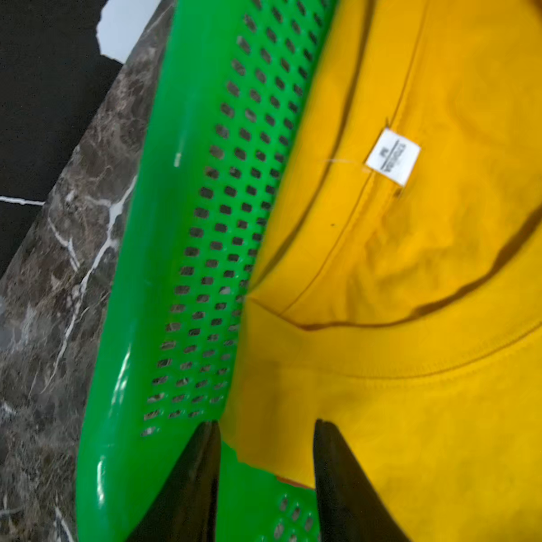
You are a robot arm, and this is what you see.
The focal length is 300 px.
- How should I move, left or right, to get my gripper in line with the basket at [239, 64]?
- For the basket, it's left.
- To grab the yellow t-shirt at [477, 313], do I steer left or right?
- For the yellow t-shirt, it's right.
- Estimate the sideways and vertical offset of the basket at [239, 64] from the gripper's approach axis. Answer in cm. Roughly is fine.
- Go 1 cm left and 10 cm up.
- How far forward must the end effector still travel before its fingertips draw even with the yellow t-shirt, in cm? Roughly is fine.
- 3 cm in the pointing direction.
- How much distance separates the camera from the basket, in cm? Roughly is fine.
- Its depth is about 11 cm.
